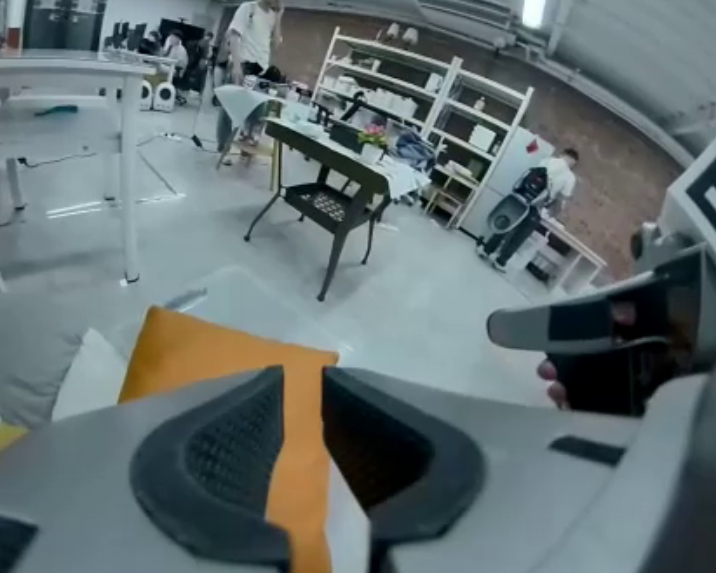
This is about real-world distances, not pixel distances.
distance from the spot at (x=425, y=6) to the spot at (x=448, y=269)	3.55 m
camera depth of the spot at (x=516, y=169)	2.96 m
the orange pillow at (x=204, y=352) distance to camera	0.42 m
